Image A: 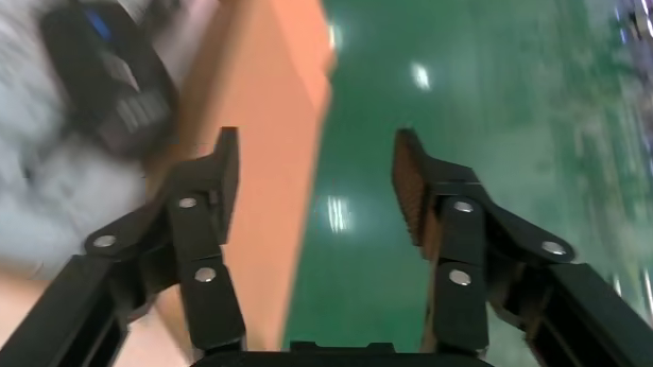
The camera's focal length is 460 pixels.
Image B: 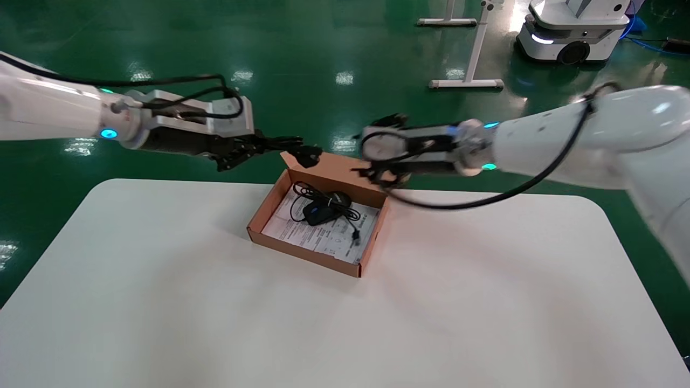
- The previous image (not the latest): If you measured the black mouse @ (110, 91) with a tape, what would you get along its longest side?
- Looks like 9.7 centimetres.
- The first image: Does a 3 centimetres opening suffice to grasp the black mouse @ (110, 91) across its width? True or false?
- False
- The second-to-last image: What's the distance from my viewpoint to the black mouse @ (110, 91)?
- Somewhere near 25.9 centimetres.
